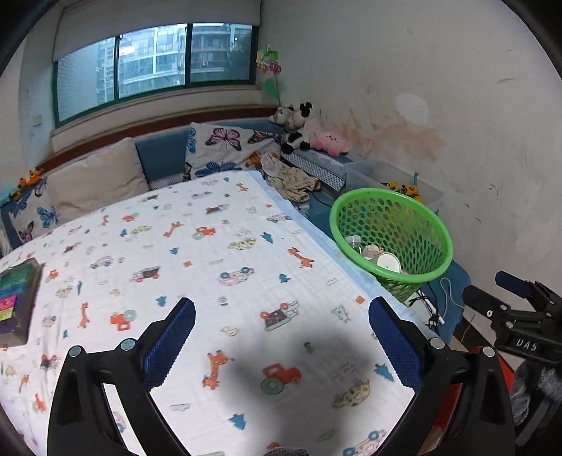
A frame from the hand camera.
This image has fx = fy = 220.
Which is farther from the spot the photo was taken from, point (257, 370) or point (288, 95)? I think point (288, 95).
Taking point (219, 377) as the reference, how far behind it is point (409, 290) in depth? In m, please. That's about 0.148 metres.
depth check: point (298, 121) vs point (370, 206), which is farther It would be point (298, 121).
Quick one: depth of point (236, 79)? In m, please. The camera is 1.696 metres from point (236, 79).
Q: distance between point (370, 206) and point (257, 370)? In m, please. 0.442 metres or so.
